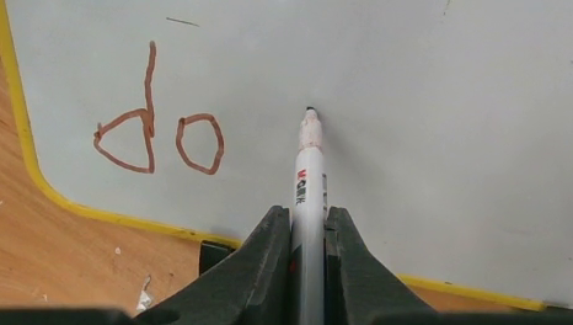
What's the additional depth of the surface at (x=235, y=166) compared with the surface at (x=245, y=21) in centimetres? 3.9 centimeters.
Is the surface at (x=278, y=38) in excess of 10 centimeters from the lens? Yes.
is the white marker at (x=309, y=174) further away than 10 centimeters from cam Yes.
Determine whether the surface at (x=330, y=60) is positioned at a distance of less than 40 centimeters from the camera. Yes.
